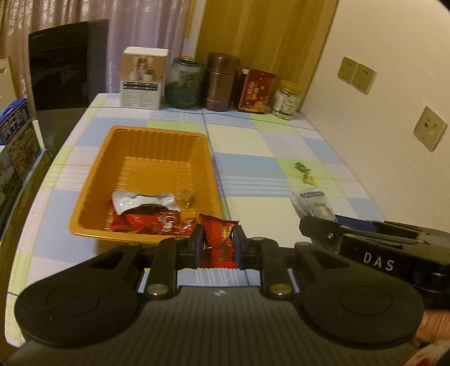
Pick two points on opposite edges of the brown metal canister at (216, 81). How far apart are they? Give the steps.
Actual span ≈ 9.8 cm
Opposite edges: (204, 78), (233, 85)
Span in pixels = sqrt((233 - 204)^2 + (85 - 78)^2) = 30 px
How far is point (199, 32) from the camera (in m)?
0.592
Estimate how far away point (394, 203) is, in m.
0.442
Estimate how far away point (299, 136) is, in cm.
70.5
